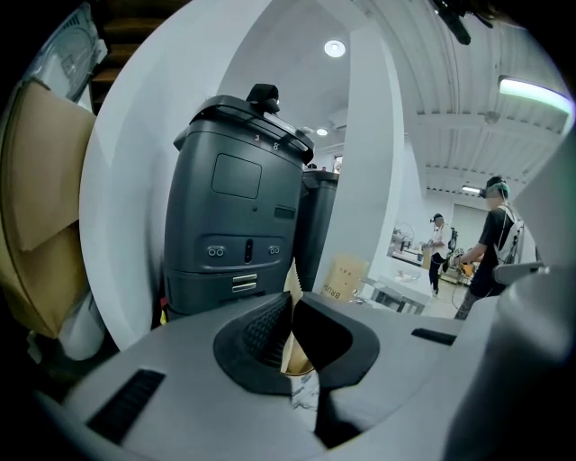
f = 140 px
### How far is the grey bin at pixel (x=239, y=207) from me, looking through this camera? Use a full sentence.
The grey bin at pixel (x=239, y=207) lies at roughly 17.3 in from the camera.

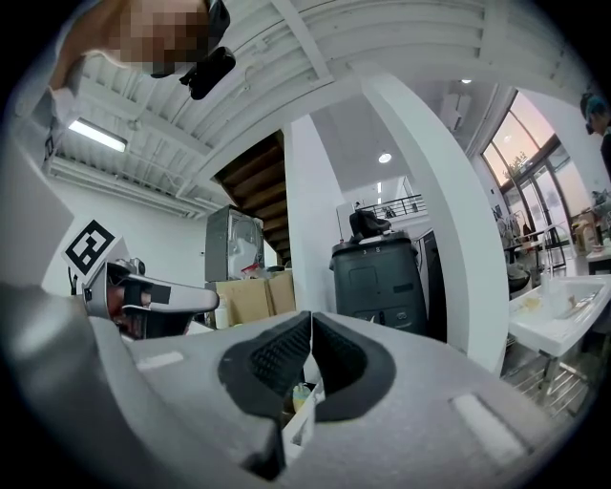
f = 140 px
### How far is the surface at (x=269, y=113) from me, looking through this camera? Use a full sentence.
The surface at (x=269, y=113) lies at roughly 44.4 in from the camera.

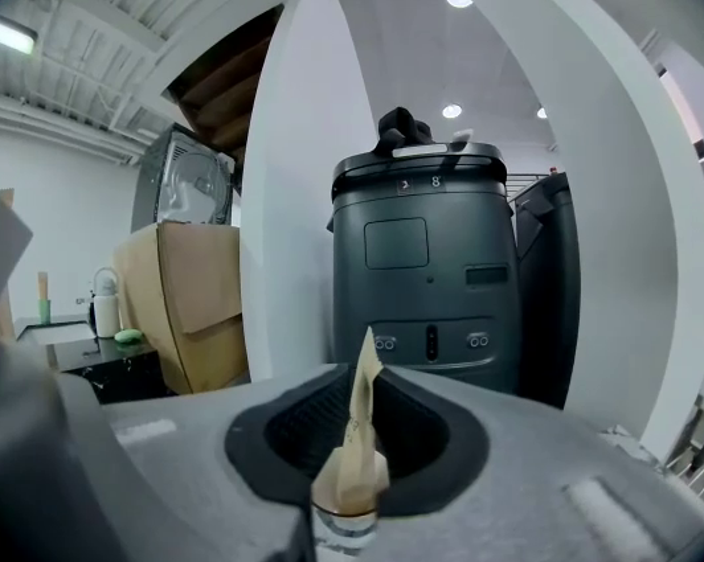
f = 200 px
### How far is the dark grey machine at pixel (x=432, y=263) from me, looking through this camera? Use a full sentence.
The dark grey machine at pixel (x=432, y=263) lies at roughly 18.1 in from the camera.

